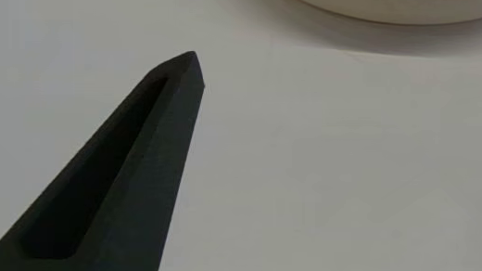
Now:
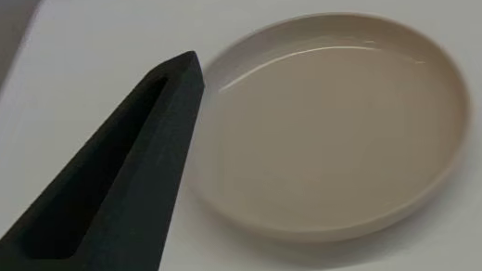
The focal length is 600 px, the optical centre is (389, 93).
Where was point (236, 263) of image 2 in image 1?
[260, 27]
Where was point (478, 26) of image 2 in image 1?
out of view
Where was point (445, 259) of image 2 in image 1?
out of view
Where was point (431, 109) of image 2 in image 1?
out of view
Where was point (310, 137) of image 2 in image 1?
out of view
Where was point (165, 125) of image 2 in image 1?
on the gripper
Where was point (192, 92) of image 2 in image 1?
on the gripper
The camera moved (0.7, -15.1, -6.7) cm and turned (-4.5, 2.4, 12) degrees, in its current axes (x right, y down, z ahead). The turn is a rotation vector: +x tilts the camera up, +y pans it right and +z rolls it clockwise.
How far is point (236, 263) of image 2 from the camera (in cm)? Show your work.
In image 1: (260, 27)
Lens distortion: small
With the camera's turn undone = (260, 27) rotated by (4.5, -2.4, -12) degrees = (216, 10)
Disparity in y = 10 - 263 = -253 px
Pixels from centre = 10 - 93 = -83 px
Depth = (focal length * move down - pixels from centre * move ahead) / disparity = (600 * (-15.1) - (-83) * (-6.7)) / (-253) = (-9060 - 556.1) / (-253) = -9616.1 / (-253) = 38.0 cm
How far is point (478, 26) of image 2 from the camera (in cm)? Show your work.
In image 1: out of view, so can't triangulate
Estimated depth: about 53.9 cm
